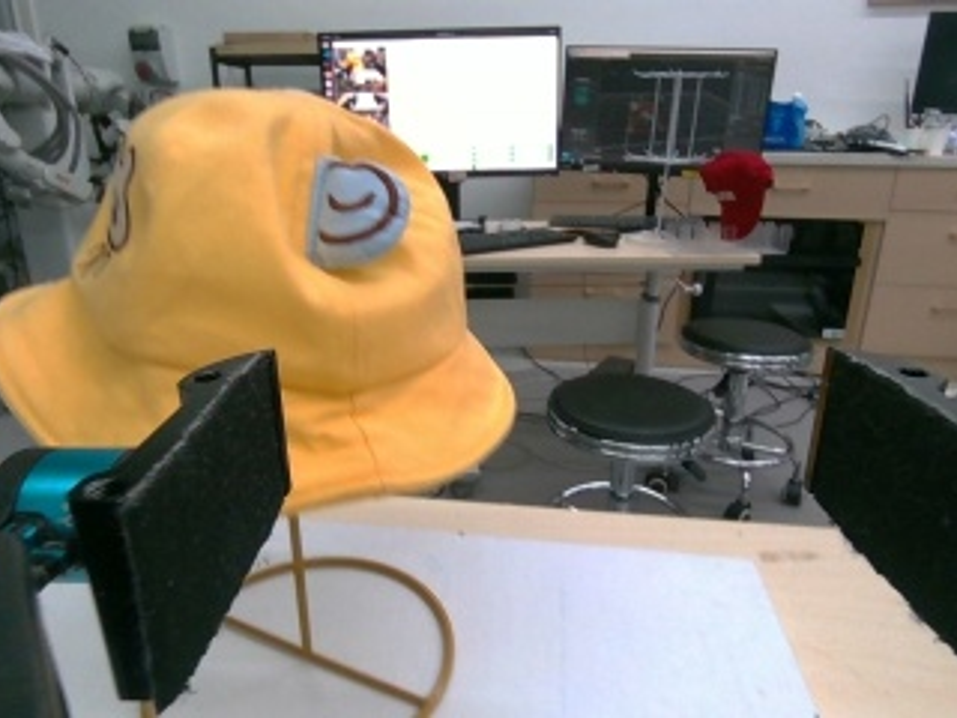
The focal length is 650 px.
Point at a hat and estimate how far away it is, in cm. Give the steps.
Position in the image: (737, 175)
Edge pixels: (728, 150), (753, 224)
Span in pixels = √((753 - 728)² + (224 - 150)²) = 78 px
Physical span ≈ 18.1 cm
Depth = focal length · physical span / span in pixels = 650 · 18.1 / 78 = 150.8 cm
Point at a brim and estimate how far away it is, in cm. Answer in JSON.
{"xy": [387, 441], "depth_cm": 22.5}
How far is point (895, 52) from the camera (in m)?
2.704
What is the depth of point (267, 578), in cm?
40.6
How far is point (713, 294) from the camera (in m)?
2.550
